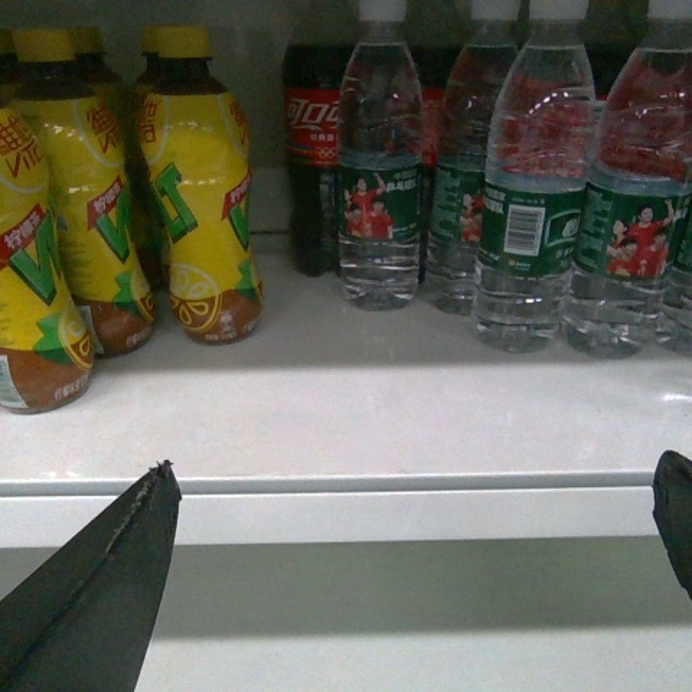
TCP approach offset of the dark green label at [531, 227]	27.6cm
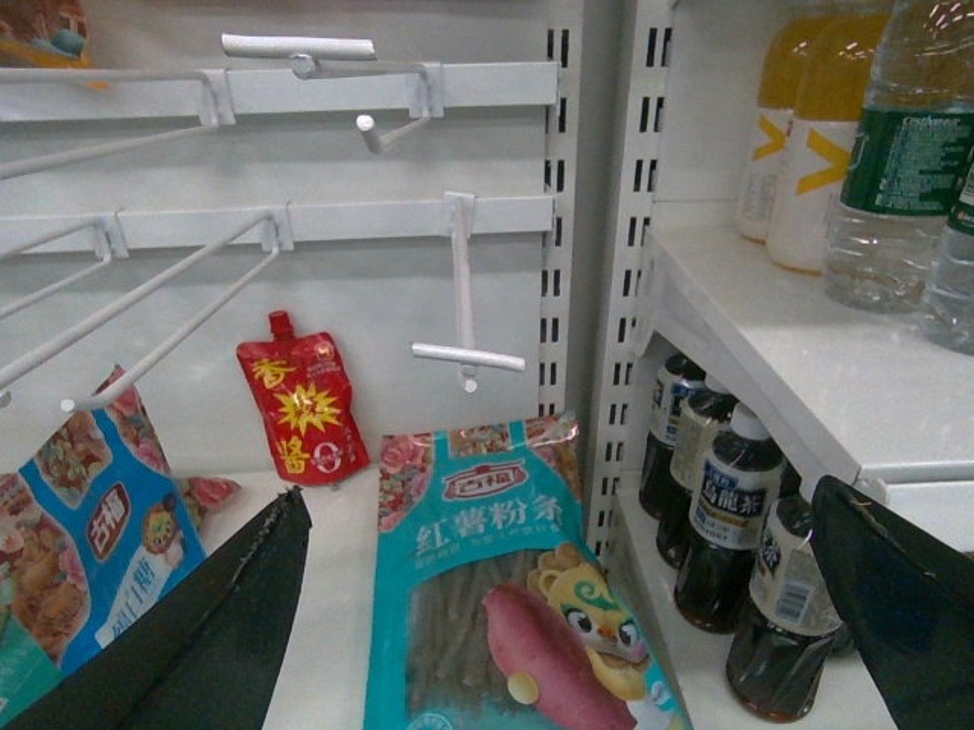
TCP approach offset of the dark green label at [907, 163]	26.8cm
